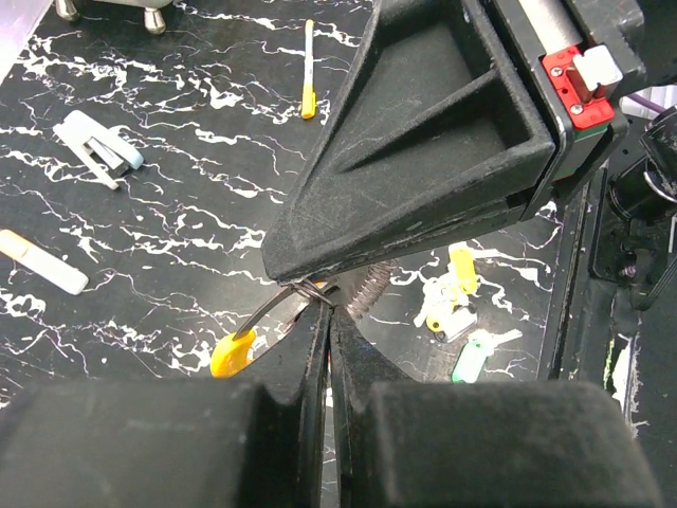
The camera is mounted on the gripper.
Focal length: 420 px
Prompt: Work out which of pixel <472, 477> and pixel <414, 332> is closer to the camera. Return JSON.
Response: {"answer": "pixel <472, 477>"}

Prompt: Work out which of pixel <296, 227> and pixel <31, 279> is closer to the camera. Return JSON.
Response: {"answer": "pixel <296, 227>"}

Prompt: Tell me the distance from the camera to pixel <422, 336>. [mm] Return JSON.
Response: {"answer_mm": 408}

Prompt: What's the 3D distance pixel <296, 227> to pixel <422, 336> (mm)? Return JSON.
Response: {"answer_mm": 318}

Prompt: Checking: how far is pixel <546, 365> from my camera right now (mm)? Return JSON.
Response: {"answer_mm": 396}

Prompt: pixel <480, 355> further than 800 millimeters from cam
Return JSON.
Response: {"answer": false}

